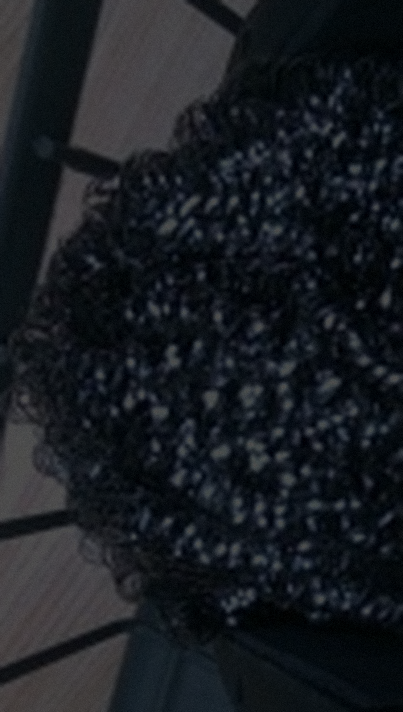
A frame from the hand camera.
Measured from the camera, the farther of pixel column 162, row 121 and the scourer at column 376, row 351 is pixel column 162, row 121.
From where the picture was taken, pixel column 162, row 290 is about 0.079 metres away.
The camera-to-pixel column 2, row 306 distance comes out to 0.121 metres.
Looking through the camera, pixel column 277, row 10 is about 0.086 metres away.
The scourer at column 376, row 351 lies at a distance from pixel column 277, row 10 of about 0.036 metres.
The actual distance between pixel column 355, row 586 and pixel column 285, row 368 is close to 0.020 metres.
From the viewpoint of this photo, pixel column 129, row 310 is 0.081 metres away.
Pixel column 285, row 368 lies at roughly 0.072 metres from the camera.
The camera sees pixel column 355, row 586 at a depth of 0.075 metres.
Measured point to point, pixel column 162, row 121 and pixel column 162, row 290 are 0.157 metres apart.
